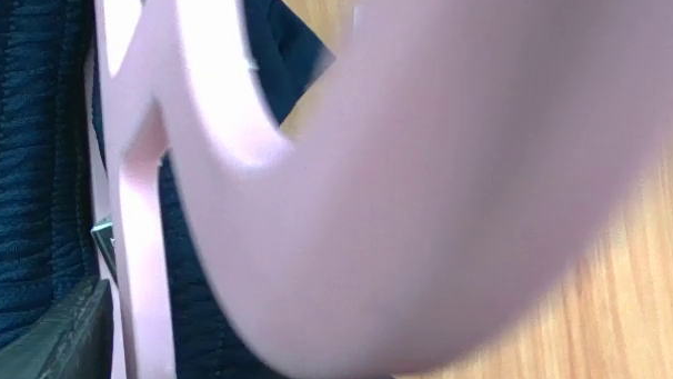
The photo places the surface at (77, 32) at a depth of 6.6 inches.
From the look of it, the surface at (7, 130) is 6.5 inches from the camera.
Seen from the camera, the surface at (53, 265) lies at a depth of 6.5 inches.
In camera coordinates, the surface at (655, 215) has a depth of 19.1 inches.
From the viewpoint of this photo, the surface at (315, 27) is 17.3 inches away.
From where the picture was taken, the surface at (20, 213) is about 6.4 inches away.
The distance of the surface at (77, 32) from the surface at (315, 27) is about 11.1 inches.
